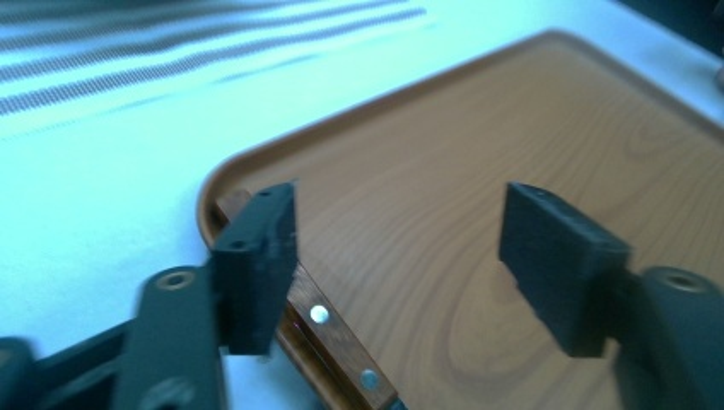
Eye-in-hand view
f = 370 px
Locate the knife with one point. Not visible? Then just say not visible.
column 330, row 328

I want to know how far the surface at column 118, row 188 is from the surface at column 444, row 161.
Roughly 6.4 inches

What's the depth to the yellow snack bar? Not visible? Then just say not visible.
not visible

